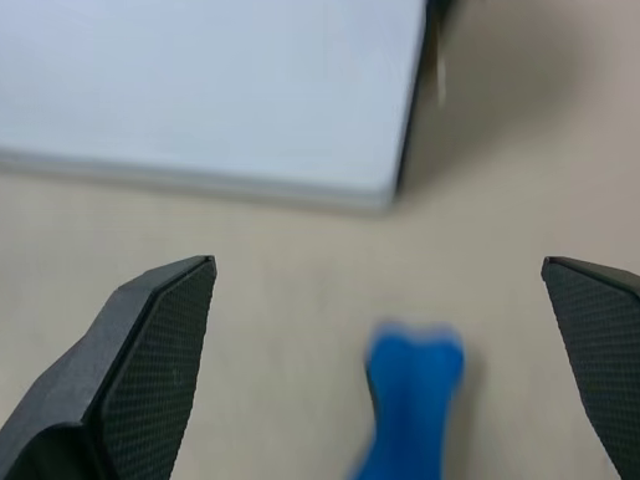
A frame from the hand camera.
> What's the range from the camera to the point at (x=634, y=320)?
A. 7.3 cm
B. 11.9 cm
A
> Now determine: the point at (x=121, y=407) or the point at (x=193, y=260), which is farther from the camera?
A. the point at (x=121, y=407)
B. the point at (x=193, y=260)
B
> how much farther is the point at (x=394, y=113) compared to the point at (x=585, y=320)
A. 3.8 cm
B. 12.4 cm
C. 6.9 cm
B
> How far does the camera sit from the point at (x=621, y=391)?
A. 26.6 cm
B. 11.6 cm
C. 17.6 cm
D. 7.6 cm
D
